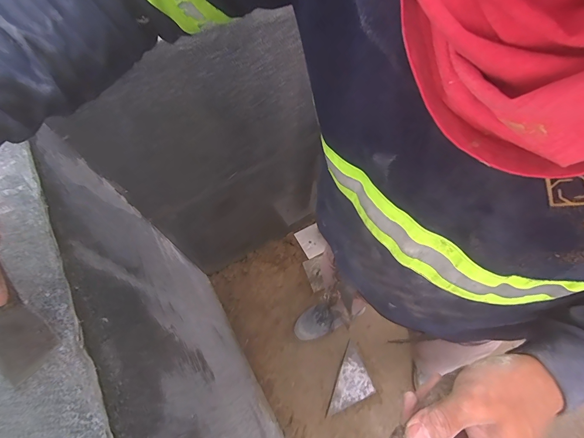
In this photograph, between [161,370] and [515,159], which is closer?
[515,159]

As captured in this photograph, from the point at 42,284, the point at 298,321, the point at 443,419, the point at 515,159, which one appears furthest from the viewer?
the point at 298,321

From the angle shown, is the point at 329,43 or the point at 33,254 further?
the point at 33,254

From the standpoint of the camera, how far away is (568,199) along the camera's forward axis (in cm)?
17.3

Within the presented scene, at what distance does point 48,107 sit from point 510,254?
1.201 ft

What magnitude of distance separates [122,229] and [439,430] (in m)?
0.582

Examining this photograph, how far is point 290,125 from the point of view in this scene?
0.857 meters

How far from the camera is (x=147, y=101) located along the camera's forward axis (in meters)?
0.562

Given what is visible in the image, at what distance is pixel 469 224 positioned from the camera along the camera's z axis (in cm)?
21.9

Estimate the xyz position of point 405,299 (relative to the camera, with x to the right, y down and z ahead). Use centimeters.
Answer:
(11.5, 8.1, 31.7)

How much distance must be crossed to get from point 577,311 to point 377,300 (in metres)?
0.184

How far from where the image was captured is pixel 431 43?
0.154 m

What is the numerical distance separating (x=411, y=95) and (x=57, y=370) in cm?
37.7

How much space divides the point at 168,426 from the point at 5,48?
1.302 ft

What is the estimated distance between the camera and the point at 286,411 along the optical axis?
3.659 ft

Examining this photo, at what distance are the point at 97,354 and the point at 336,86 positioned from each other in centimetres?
33.3

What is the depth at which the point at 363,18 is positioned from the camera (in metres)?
0.192

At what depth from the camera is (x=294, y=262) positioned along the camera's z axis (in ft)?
4.515

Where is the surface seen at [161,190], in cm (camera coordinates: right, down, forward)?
(-32.3, -7.0, 77.0)

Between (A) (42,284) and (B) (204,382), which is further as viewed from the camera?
(B) (204,382)

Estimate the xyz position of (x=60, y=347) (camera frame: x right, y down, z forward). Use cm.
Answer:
(-22.2, 12.3, 29.9)

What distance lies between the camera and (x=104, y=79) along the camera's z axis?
28.7 cm

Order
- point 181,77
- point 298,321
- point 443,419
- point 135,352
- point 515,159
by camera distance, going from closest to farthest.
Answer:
point 515,159 → point 443,419 → point 135,352 → point 181,77 → point 298,321
